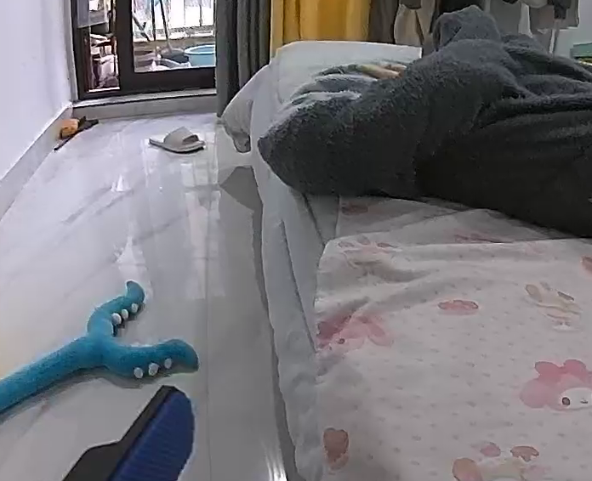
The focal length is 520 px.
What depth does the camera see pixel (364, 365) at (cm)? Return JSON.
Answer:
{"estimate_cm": 34.4}
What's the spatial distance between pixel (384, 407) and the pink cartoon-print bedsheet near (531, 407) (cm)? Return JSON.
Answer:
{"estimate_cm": 9.1}
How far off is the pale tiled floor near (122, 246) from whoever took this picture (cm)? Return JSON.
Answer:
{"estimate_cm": 131.2}
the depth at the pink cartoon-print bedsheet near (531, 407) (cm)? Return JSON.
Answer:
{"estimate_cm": 28.2}
